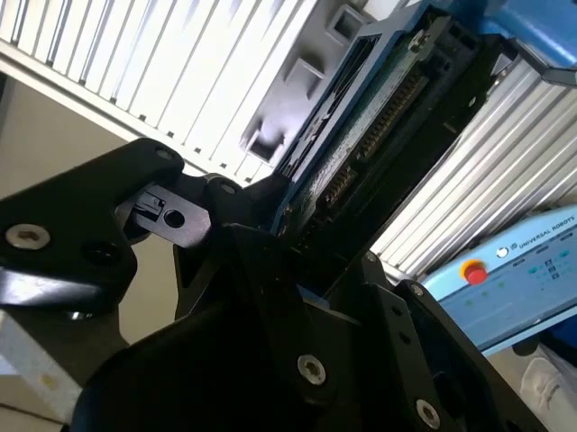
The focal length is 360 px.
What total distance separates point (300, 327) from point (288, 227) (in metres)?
0.051

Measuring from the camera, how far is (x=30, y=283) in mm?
62

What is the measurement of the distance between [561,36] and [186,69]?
0.429 metres

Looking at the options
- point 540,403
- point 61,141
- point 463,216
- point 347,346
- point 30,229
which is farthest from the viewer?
point 61,141

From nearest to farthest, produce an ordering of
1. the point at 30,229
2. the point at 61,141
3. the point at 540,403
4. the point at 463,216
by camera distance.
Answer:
the point at 30,229 → the point at 463,216 → the point at 540,403 → the point at 61,141

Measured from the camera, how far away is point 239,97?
456mm

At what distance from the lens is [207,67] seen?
439mm

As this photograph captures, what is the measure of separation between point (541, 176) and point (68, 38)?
0.644 m

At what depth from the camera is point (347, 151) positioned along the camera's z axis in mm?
108

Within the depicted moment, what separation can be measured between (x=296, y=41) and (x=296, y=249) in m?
0.370

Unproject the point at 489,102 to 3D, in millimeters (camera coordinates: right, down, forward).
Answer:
(259, -143, 451)

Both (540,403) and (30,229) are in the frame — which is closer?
(30,229)

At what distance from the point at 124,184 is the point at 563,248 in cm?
62.7

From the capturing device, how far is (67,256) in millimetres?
67

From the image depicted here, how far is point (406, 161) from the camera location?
10.3 cm

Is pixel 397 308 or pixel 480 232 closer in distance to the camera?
pixel 397 308

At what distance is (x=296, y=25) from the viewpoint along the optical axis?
41.4 centimetres

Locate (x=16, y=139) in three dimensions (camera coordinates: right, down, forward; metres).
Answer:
(-1.051, -0.293, 1.373)

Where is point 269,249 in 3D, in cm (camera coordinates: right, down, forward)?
(-0.5, 0.9, 9.5)

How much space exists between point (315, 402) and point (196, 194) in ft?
0.238

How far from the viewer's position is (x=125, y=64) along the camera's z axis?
0.440 m

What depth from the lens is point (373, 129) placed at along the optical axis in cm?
10.3
